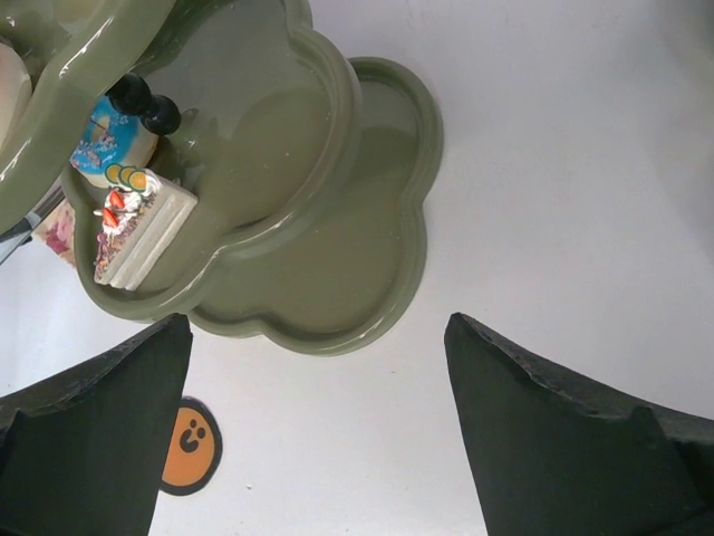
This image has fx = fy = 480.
The forward distance from the fingertips along the gripper's axis to the cake slice at (150, 206) is 11.7 cm.
Centering the tool tip on the cake slice at (150, 206) calls for a sideways translation of 9.6 cm left.
